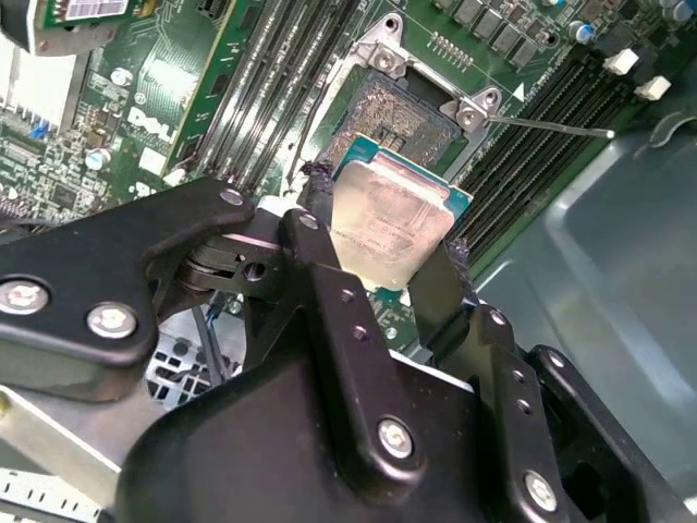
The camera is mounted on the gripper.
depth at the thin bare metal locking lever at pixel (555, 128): 15.4 centimetres
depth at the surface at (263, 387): 6.6 centimetres
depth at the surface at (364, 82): 19.2 centimetres
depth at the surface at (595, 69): 18.2 centimetres
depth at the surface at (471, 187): 22.0 centimetres
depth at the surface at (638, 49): 17.6 centimetres
